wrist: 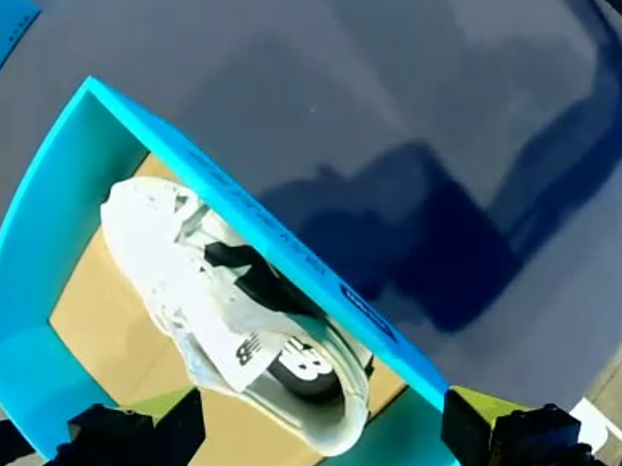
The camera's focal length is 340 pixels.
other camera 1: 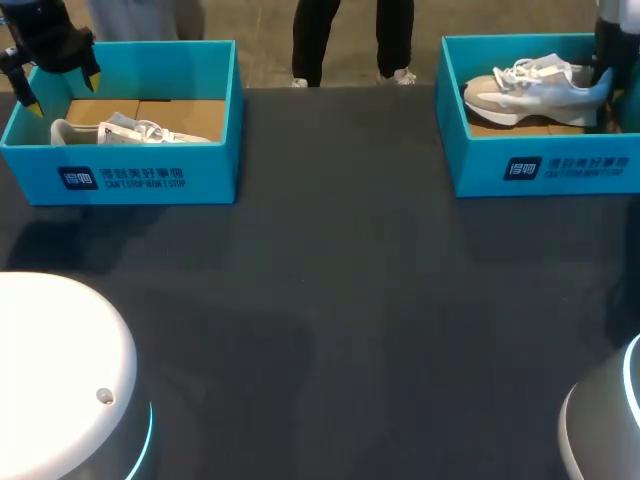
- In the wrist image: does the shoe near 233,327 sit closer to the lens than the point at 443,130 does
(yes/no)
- yes
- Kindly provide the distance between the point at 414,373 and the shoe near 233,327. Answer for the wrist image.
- Just about 11.6 cm.
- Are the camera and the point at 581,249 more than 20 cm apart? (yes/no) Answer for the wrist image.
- yes
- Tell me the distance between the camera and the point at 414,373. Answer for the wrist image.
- Around 17.6 cm.
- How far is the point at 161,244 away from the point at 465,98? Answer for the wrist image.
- Estimated: 32.0 cm.
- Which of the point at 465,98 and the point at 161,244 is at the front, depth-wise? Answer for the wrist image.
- The point at 161,244, it seems.
